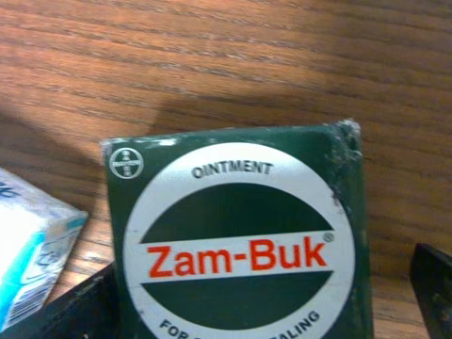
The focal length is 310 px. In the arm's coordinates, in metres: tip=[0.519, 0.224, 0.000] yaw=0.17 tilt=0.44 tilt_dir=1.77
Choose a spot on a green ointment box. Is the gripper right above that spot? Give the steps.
Green ointment box: pixel (238, 201)
Spot straight below the gripper: (259, 280)
Error right in the image: about -0.004 m
Error up in the image: about 0.027 m
Image right, in the arm's axes = (cos(yaw), sin(yaw)) = (cos(0.17), sin(0.17)) = (0.986, 0.169)
Image up, in the arm's axes = (-sin(yaw), cos(yaw)) = (-0.169, 0.986)
Move = error right * image right + error up * image up = -0.004 * (0.986, 0.169) + 0.027 * (-0.169, 0.986) = (-0.009, 0.026) m
Goal = tip + move = (0.519, 0.224) + (-0.009, 0.026) = (0.510, 0.250) m
Distance to move = sqrt((-0.009)^2 + 0.026^2) = 0.028 m
Lined up (within 0.02 m)? 0.028 >= 0.02, so no
